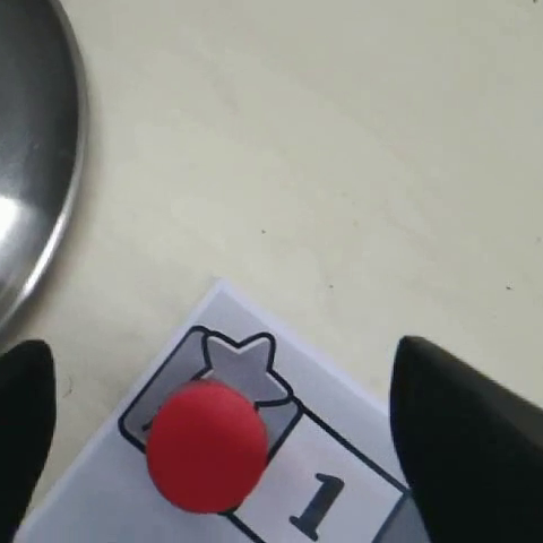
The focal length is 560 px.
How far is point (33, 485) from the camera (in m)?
0.097
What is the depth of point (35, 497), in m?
0.097
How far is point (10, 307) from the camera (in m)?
0.210
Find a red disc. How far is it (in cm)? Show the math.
Pixel: (207, 447)
Opposite edges: (168, 499), (245, 397)
Size in the image = sqrt((245 - 168)^2 + (499 - 397)^2) = 128 px
Physical size ≈ 3.4 cm
Depth = focal length * physical size / size in the image = 560 * 3.4 / 128 = 14.9 cm
